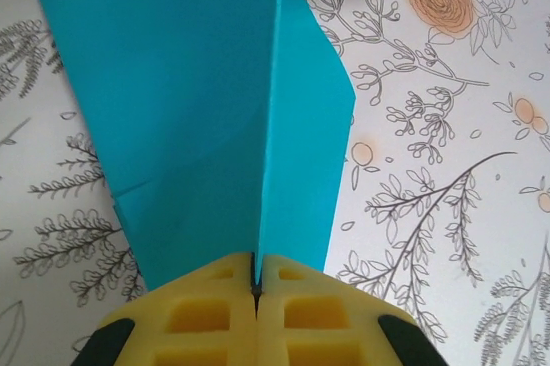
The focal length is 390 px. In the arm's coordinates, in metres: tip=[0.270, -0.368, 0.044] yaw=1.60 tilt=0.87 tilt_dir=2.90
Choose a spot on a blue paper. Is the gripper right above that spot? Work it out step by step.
Blue paper: at (212, 90)
Spot straight below the gripper: (228, 276)
Offset right in the image ≈ -0.008 m
Offset up in the image ≈ 0.059 m
Image right, in the arm's axes = (cos(yaw), sin(yaw)) = (cos(1.60), sin(1.60)) = (-0.029, 1.000)
Image up, in the arm's axes = (-sin(yaw), cos(yaw)) = (-1.000, -0.029)
Move = offset right * image right + offset up * image up = -0.008 * (-0.029, 1.000) + 0.059 * (-1.000, -0.029) = (-0.059, -0.010) m
Goal = tip + move = (0.270, -0.368) + (-0.059, -0.010) = (0.211, -0.378) m
Length of the move = sqrt((-0.059)^2 + (-0.010)^2) = 0.060 m
Lined up (within 0.02 m)? 0.060 >= 0.02, so no
